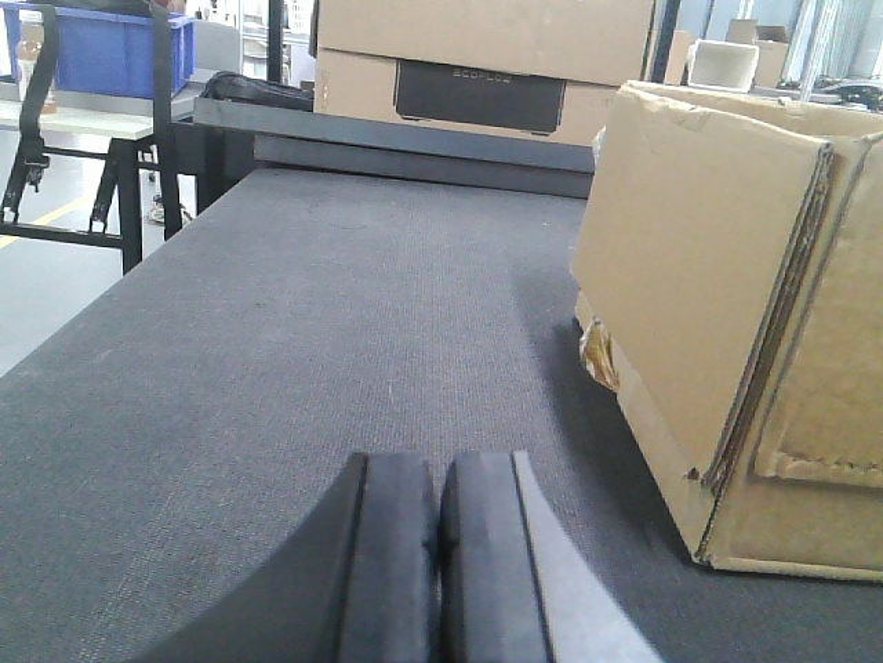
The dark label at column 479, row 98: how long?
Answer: 237mm
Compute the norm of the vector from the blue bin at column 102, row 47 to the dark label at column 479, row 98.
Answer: 801mm
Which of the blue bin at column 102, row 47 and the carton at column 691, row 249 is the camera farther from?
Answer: the blue bin
